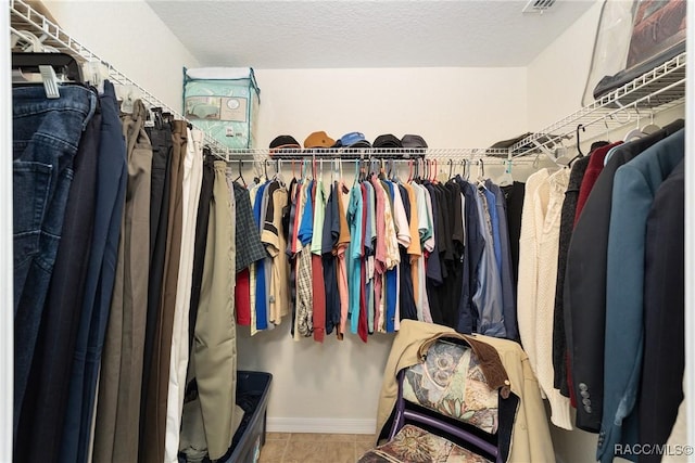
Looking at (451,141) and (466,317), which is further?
(451,141)

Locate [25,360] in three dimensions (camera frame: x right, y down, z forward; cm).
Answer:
(-55, 22, 48)

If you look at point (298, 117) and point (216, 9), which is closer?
point (216, 9)

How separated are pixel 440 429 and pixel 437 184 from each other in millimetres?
1208

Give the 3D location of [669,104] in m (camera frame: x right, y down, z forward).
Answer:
(1.08, -0.43, 0.94)

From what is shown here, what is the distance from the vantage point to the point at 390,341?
1.85m

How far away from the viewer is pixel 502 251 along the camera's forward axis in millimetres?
1411

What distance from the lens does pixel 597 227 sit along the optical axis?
29.0 inches

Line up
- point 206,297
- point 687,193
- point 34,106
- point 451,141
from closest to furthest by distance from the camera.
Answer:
point 687,193, point 34,106, point 206,297, point 451,141

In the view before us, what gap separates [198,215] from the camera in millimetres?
1050

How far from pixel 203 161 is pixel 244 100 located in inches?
26.1

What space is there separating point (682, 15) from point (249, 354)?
2.40 meters

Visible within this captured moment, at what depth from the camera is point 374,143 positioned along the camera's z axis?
5.33 ft

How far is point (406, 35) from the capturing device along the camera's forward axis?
61.1 inches

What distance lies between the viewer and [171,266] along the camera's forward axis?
32.5 inches

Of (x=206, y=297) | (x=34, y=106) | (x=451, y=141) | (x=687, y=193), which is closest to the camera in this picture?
(x=687, y=193)

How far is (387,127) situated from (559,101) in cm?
97

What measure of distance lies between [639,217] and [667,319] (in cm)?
24

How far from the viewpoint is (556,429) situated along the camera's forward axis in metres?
1.54

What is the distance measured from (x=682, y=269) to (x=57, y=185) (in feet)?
4.03

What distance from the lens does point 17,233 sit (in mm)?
479

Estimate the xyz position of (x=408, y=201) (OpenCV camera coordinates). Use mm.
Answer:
(323, -160, 1473)

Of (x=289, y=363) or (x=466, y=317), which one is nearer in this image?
(x=466, y=317)
